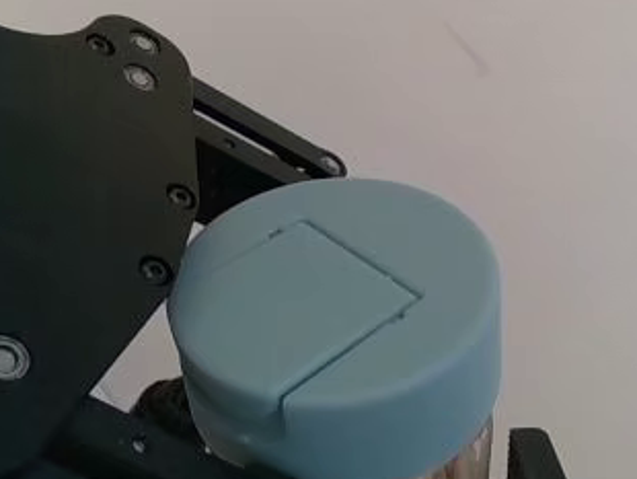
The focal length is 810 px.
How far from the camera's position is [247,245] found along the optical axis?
111 millimetres

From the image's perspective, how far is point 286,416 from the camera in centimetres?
9.6

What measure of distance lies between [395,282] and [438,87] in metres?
0.36

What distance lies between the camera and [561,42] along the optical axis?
16.39 inches

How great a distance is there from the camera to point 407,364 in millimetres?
99

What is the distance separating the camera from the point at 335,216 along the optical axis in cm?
11.3

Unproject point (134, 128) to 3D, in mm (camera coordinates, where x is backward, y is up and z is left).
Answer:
(-110, 15, 25)

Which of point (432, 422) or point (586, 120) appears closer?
point (432, 422)

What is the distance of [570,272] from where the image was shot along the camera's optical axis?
0.42 metres

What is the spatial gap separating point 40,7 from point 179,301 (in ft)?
1.87

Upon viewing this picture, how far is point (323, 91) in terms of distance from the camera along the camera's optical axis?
0.49m

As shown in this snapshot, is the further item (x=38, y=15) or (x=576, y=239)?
(x=38, y=15)

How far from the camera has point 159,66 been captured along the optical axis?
11.9cm

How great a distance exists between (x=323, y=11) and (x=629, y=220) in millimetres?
218

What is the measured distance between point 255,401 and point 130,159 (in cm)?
3.6

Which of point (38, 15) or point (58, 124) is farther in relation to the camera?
point (38, 15)

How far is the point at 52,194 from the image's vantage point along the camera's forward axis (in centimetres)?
9.7

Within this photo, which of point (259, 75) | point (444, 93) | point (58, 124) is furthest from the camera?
point (259, 75)

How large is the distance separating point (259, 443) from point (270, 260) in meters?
0.02

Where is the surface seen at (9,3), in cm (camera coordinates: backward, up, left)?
(-62.8, 18.4, 24.1)

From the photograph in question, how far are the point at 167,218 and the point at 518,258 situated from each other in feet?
1.14

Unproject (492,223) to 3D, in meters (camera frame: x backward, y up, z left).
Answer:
(-0.443, 0.009, -0.095)

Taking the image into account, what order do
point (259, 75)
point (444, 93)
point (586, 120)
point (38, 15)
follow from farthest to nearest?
point (38, 15)
point (259, 75)
point (444, 93)
point (586, 120)
